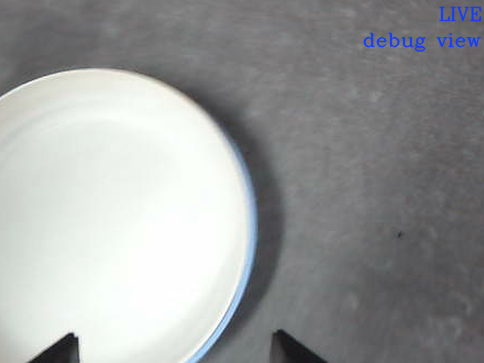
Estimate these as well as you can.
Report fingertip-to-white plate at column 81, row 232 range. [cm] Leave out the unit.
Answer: 19.8
